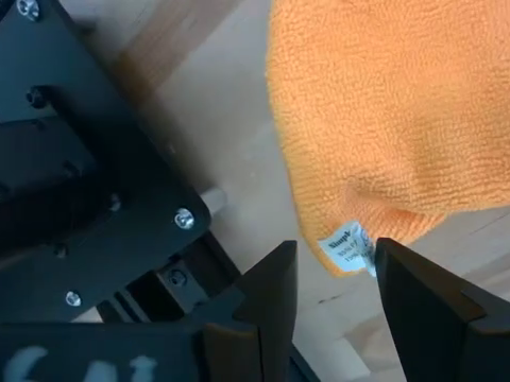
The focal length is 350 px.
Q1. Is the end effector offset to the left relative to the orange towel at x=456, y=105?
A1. Yes.

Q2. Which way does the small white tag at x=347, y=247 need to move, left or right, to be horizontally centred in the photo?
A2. Left.

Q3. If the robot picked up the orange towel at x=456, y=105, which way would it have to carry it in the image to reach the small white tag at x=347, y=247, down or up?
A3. Down.

